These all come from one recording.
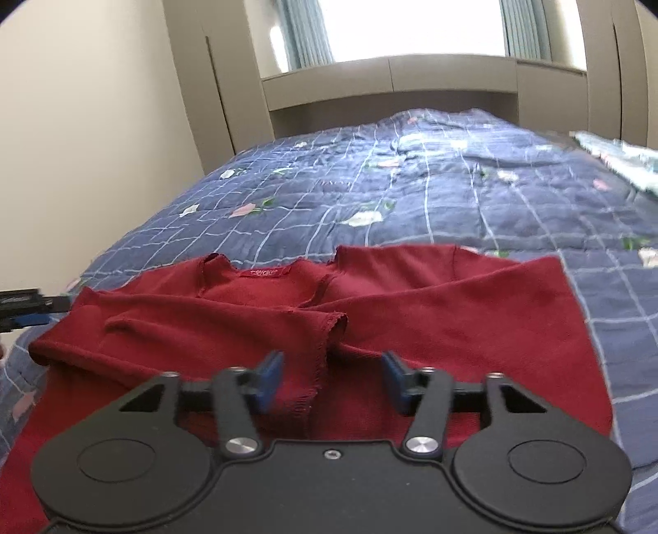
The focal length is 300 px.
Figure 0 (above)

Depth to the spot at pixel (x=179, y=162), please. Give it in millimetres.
1559 millimeters
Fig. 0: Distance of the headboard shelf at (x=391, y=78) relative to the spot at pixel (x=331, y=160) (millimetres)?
1023 millimeters
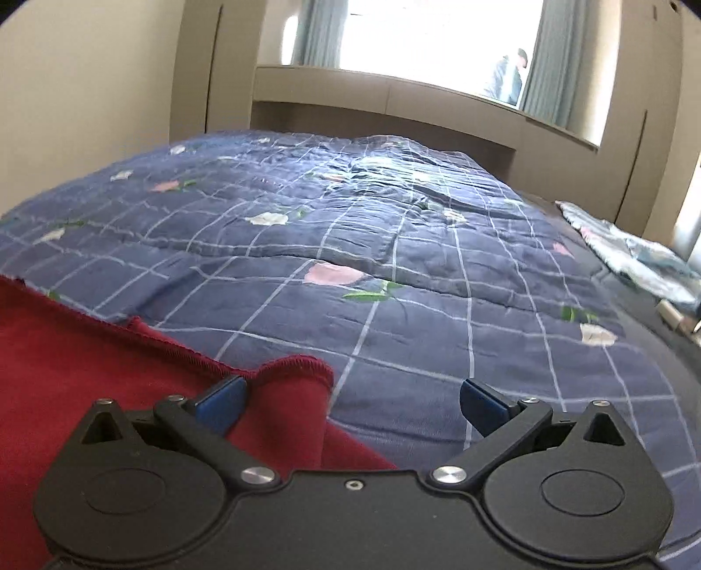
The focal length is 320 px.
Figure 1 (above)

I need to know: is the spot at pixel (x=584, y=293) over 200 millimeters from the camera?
yes
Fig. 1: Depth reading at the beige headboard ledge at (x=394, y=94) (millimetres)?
1332 millimeters
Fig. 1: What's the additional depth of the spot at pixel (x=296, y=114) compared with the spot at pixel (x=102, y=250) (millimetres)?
1386 millimeters
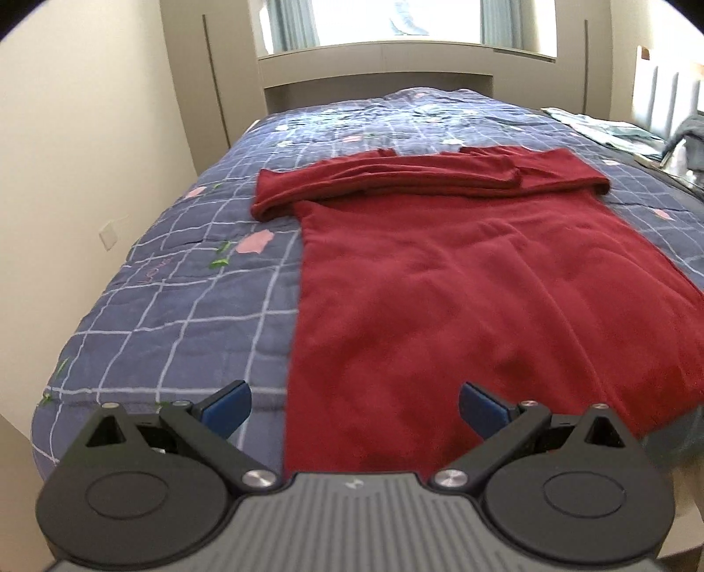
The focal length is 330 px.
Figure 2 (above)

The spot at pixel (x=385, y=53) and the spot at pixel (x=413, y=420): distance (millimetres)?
1943 millimeters
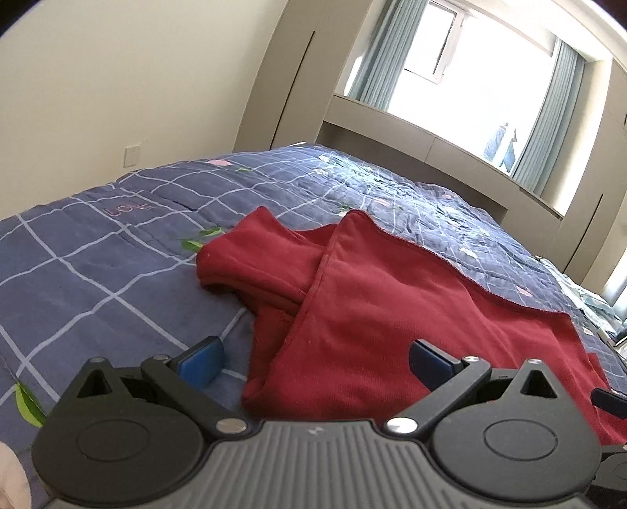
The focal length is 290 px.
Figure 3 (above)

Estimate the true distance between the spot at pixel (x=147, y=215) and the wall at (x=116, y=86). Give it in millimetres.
994 millimeters
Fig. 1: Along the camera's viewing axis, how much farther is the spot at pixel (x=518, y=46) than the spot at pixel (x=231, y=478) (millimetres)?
1373 millimeters
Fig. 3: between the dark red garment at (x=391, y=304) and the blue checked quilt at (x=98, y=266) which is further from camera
the dark red garment
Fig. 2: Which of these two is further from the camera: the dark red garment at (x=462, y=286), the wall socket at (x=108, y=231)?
the wall socket
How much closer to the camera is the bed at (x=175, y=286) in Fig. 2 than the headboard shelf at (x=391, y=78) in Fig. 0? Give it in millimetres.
1002 millimeters
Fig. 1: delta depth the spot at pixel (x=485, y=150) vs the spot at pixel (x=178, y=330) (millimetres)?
1300 millimeters
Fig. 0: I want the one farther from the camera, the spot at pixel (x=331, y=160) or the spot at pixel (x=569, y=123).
the spot at pixel (x=569, y=123)
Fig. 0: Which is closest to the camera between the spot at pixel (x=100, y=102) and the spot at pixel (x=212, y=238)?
the spot at pixel (x=212, y=238)
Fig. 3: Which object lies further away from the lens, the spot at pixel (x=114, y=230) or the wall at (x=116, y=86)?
the wall at (x=116, y=86)
